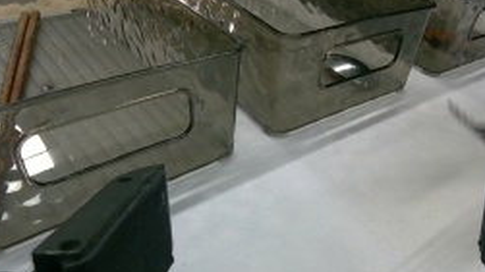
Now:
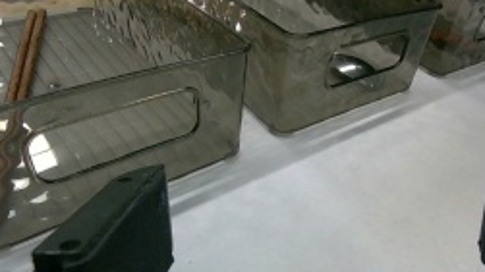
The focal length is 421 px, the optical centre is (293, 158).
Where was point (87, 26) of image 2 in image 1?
[81, 27]
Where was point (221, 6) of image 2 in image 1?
[214, 7]
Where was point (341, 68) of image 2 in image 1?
[335, 68]
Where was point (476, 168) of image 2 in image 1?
[472, 167]
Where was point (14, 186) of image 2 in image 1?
[7, 188]
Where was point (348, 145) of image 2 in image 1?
[343, 145]
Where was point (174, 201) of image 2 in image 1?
[172, 201]
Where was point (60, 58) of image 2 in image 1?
[54, 60]
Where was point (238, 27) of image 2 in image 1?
[231, 28]
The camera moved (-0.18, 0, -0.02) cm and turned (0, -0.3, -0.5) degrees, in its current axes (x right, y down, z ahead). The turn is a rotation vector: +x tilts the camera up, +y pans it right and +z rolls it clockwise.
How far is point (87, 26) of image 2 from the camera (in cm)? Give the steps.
Match in image 1: (81, 27)
Lens distortion: small
With the camera's turn undone = (81, 27) rotated by (0, 0.3, 0.5) degrees = (85, 26)
Shift in x = 85 - 87 = -2 px, too small to triangulate
Depth by eye ≈ 37.8 cm
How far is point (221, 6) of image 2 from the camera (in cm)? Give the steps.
Match in image 1: (214, 7)
Lens distortion: small
With the camera's turn undone = (214, 7) rotated by (0, 0.3, 0.5) degrees = (218, 6)
Shift in x = 218 - 221 = -3 px, too small to triangulate
Depth by eye ≈ 29.1 cm
